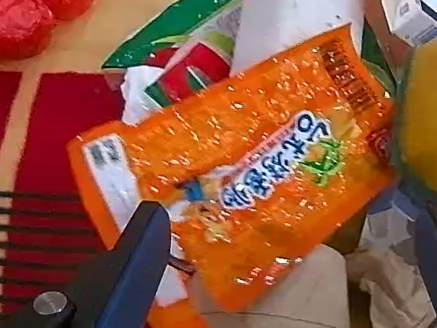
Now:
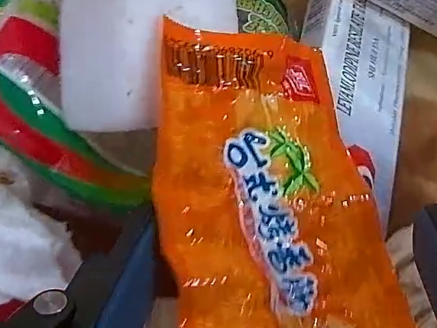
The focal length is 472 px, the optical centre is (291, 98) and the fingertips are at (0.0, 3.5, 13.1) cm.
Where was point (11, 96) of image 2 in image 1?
[199, 91]
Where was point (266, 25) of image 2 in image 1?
[382, 85]
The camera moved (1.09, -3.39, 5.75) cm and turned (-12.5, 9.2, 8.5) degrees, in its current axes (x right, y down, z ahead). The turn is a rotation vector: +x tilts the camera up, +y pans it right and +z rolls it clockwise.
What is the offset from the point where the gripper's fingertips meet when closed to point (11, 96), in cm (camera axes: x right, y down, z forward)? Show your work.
Same point in image 1: (199, 91)
Lens distortion: too large to triangulate
Estimated depth: about 11.9 cm
Right of the camera: about -8.1 cm
Down from the camera: about -0.1 cm
From the fingertips = (right, down, depth) - fingertips = (-8.1, -0.1, 11.9) - (0.0, 3.5, 13.1) = (-8.1, -3.6, -1.2) cm
Between the fingers? no
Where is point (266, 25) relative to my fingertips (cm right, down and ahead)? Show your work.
Same point in image 1: (382, 85)
Lens distortion: small
Corrected for the turn = (382, 85) rotated by (12.5, -9.2, -8.5) degrees = (296, -27)
Parallax in y = -27 - 25 = -52 px
Pixels from centre = -27 - 98 = -125 px
Depth = (focal length * move down - pixels from centre * move ahead) / parallax = (472 * (-3.39) - (-125) * 5.75) / (-52) = (-1600.08 - (-718.75)) / (-52) = -881.33 / (-52) = 16.9 cm
Right of the camera = (x - centre x) * depth / focal length = (266 - 291) * 16.9 / 472 = -0.9 cm
Down from the camera = (y - centre y) * depth / focal length = (25 - 98) * 16.9 / 472 = -2.6 cm
From the fingertips = (right, down, depth) - fingertips = (-0.9, -2.6, 16.9) - (0.0, 3.5, 13.1) = (-0.9, -6.1, 3.8) cm
Between the fingers? no
